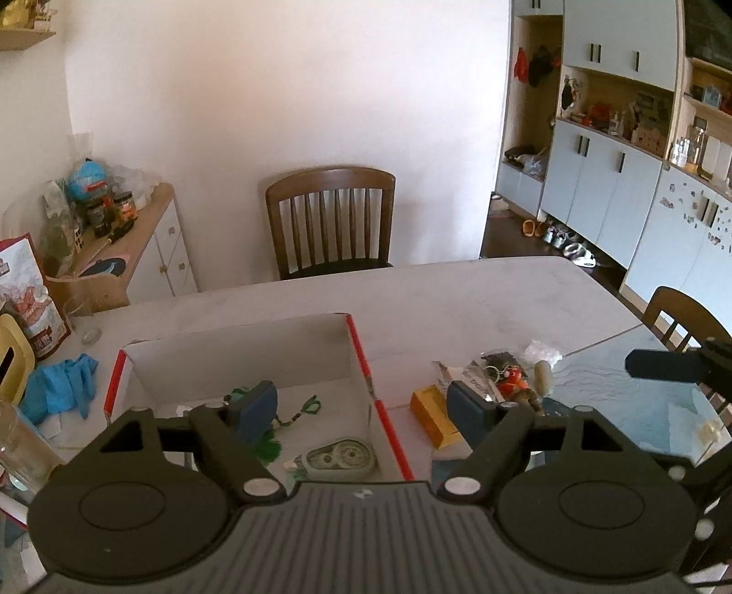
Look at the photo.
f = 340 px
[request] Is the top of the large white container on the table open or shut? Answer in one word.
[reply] Open
[request] i need the depth for point <292, 307>
No need to be exact. Answer in a sentence.
[reply] The z-distance from the camera to point <292, 307> is 0.56 meters.
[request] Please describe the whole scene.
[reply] A black gripper reaches over a pale table that holds a white box with red edges and a pile of small items beside it. A dark wooden chair stands at the far side against a plain wall, with a cluttered wood-topped cabinet to the left. On the right are tall white cabinets and some shoes on the floor.
[request] Say the depth of the box at <357, 354>. No need to be exact. Answer in a sentence.
[reply] The camera sees the box at <357, 354> at a depth of 0.34 meters.
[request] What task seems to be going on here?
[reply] Small items seem to be getting sorted between the table and a white box with red edges.
[request] Is the flat yellow-gold rectangular packet at <429, 413> more distant from the camera than 0.89 meters? Answer yes or no.
[reply] no
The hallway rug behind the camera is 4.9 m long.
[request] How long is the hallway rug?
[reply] 4.9 m
[request] What distance separates the box at <357, 354> from the flat yellow-gold rectangular packet at <429, 413>? No need to be exact. Answer in a sentence.
[reply] The real-world distance between the box at <357, 354> and the flat yellow-gold rectangular packet at <429, 413> is approximately 0.11 meters.
